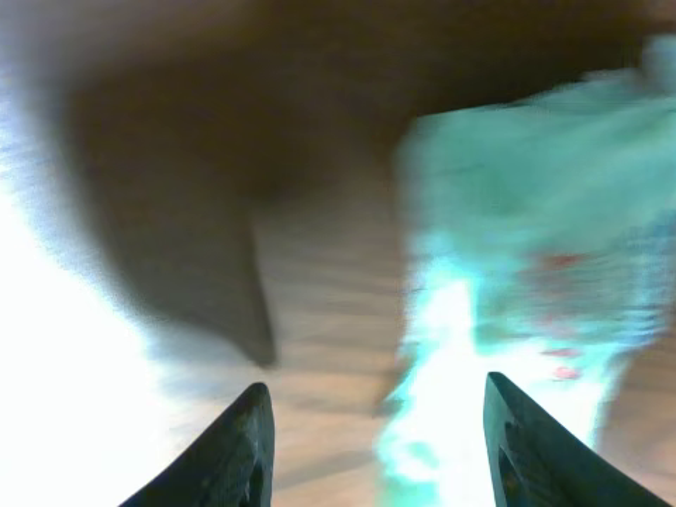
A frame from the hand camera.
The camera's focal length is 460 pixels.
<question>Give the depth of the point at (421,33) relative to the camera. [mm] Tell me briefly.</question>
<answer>Looking through the camera, the point at (421,33) is about 81 millimeters away.</answer>
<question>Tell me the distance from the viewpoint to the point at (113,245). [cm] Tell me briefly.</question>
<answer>The camera sees the point at (113,245) at a depth of 8.2 centimeters.</answer>
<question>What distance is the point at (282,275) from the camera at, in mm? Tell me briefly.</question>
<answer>The point at (282,275) has a depth from the camera of 97 millimeters.</answer>
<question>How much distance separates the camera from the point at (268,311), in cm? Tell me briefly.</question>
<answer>The point at (268,311) is at a depth of 10.0 centimeters.</answer>
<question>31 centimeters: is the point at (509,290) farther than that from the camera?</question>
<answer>No</answer>
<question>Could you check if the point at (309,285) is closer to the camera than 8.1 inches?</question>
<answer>Yes</answer>
